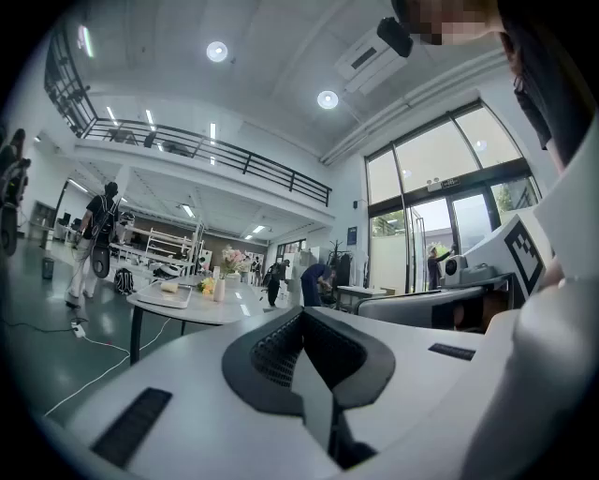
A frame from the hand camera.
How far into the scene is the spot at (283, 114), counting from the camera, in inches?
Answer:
I'd say 133.7 in.
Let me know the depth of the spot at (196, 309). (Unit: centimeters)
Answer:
Roughly 47.2 cm.
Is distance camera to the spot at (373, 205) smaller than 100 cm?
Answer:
no
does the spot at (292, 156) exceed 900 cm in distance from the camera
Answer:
no
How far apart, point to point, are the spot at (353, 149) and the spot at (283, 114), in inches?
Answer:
Around 92.3 in, point to point.
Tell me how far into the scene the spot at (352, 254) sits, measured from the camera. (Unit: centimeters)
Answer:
Roughly 280.1 cm from the viewpoint.
